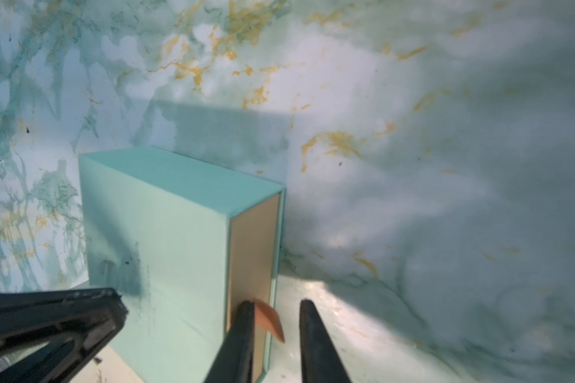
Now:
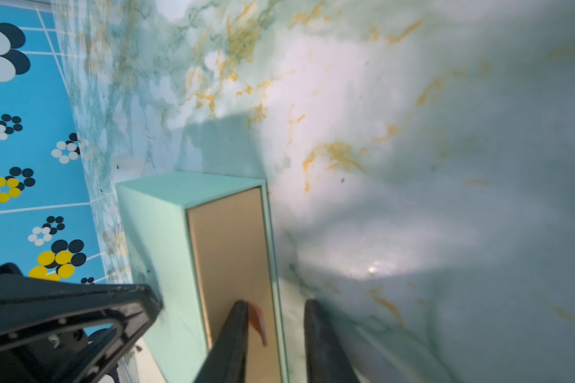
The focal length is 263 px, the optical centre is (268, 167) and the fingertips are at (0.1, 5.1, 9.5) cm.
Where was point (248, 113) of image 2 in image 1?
[245, 94]
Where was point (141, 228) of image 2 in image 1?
[123, 217]
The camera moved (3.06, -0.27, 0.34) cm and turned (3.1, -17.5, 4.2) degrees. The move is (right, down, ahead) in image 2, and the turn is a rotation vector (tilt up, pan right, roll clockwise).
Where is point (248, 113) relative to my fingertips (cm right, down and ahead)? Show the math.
Match in image 1: (245, 94)
Lens distortion: small
Corrected for the turn = (245, 94) rotated by (-3.1, 17.5, -4.2) degrees = (321, 107)
Shift in x = 321 - 248 = 73 px
Pixels from centre = 321 - 268 = 53 px
Depth = (focal length × move right - pixels from centre × move ahead) / shift = (263 × 3.06 - 53 × 0.34) / 73 = (804.78 - 18.02) / 73 = 786.76 / 73 = 10.8 cm
Right of the camera = (x - centre x) × depth / focal length = (248 - 268) × 10.8 / 263 = -0.8 cm
Down from the camera = (y - centre y) × depth / focal length = (113 - 167) × 10.8 / 263 = -2.2 cm
Offset = (right, down, depth) - fingertips = (-0.8, -2.2, 10.8) - (0.1, 5.1, 9.5) = (-0.9, -7.3, 1.3) cm
Between the fingers? no
